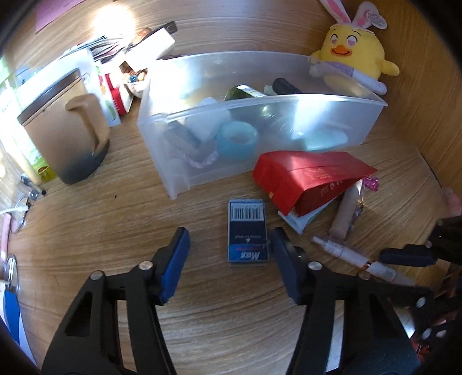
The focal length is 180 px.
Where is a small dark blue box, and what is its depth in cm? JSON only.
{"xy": [247, 241], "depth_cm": 11.6}
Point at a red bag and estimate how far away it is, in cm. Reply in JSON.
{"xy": [302, 180], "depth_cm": 10.9}
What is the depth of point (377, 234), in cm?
11.9
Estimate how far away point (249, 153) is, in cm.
13.9
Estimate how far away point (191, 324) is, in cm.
8.7
